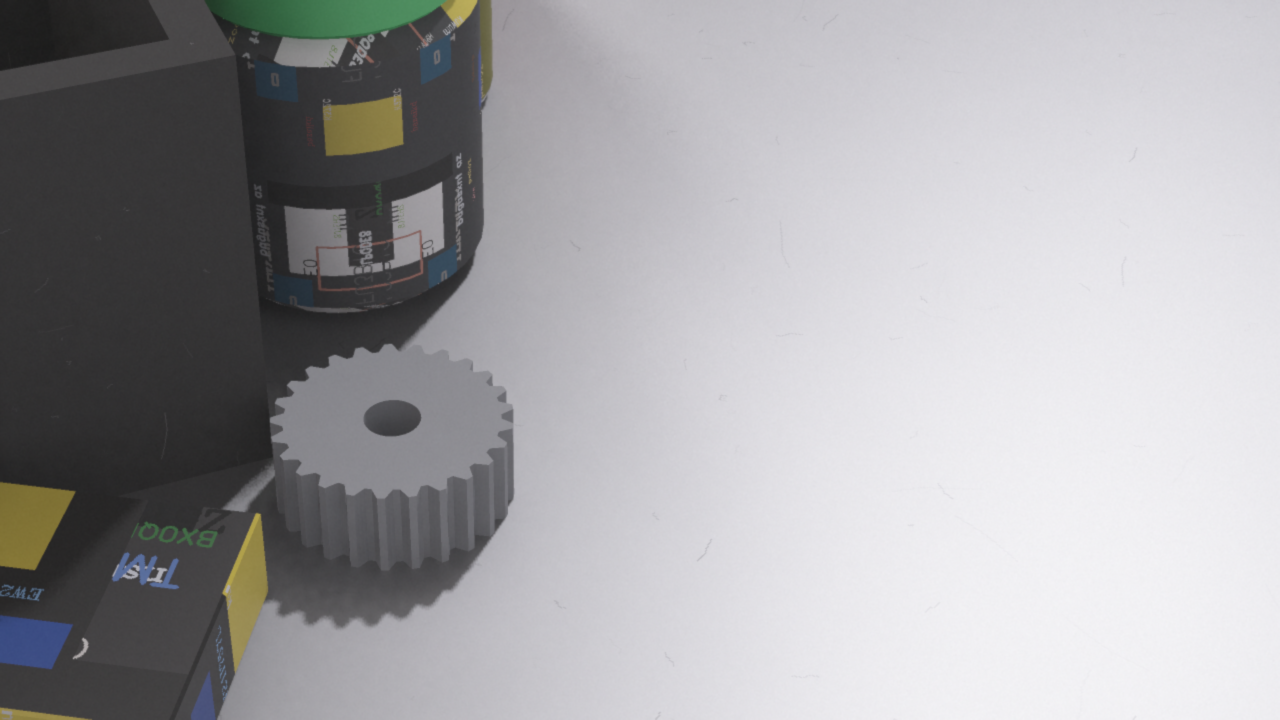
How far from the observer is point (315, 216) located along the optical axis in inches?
24.79

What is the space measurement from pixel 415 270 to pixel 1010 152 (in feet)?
0.65

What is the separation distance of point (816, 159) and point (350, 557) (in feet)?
0.74

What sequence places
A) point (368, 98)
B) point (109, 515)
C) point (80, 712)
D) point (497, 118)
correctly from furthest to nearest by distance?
point (497, 118)
point (368, 98)
point (109, 515)
point (80, 712)

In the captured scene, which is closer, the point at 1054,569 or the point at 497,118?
the point at 1054,569

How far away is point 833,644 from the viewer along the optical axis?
559 mm

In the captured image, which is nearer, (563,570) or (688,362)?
(563,570)

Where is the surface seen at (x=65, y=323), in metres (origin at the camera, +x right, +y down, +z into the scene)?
(-0.136, -0.009, 0.557)

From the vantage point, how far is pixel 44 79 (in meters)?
0.52

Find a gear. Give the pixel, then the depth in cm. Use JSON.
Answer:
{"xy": [393, 456], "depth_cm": 57.3}

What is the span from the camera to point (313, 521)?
0.58m

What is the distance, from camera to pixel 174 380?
580mm

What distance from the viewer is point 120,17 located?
59.5cm

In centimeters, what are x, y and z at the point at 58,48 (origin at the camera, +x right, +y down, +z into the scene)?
(-17.8, -9.5, 71.7)

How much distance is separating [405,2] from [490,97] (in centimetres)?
14.7

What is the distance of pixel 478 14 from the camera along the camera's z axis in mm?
636

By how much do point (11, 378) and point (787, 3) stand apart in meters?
0.34

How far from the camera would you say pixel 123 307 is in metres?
0.56
